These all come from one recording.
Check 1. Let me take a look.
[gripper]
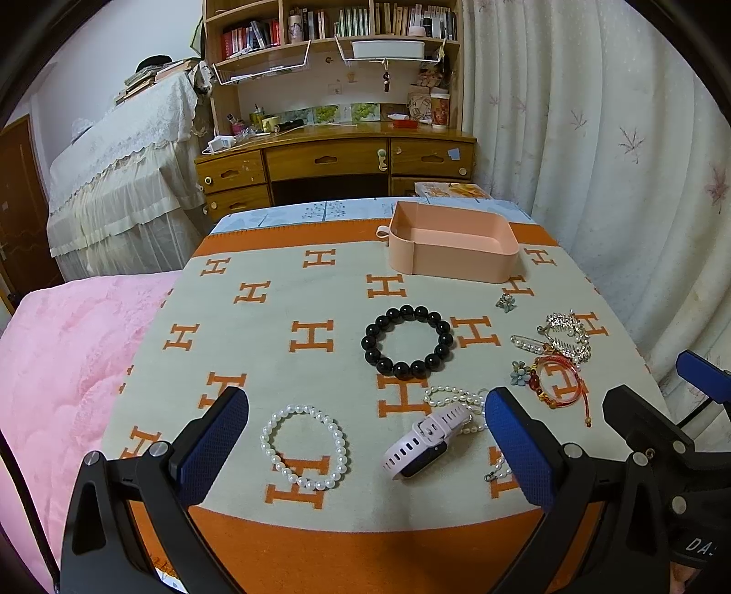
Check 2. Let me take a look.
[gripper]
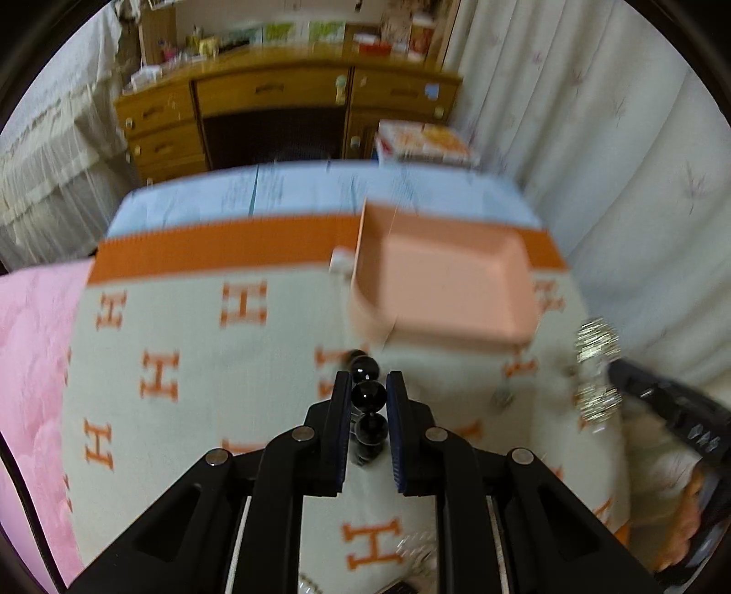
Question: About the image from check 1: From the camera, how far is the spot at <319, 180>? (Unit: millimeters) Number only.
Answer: 1090

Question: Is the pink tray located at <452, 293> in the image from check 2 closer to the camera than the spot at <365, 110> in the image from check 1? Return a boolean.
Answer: true

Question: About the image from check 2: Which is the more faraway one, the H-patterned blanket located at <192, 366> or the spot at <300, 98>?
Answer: spot at <300, 98>

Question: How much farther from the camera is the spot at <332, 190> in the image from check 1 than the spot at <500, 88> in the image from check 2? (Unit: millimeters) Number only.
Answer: 589

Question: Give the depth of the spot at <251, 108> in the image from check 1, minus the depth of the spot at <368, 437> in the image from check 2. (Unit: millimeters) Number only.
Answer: 1074

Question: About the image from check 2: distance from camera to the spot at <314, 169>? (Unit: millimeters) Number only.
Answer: 355

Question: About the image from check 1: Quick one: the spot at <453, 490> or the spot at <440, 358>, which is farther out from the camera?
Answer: spot at <440, 358>

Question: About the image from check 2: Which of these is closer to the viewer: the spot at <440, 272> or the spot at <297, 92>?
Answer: spot at <440, 272>

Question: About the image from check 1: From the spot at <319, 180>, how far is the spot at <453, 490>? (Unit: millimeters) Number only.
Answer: 1172

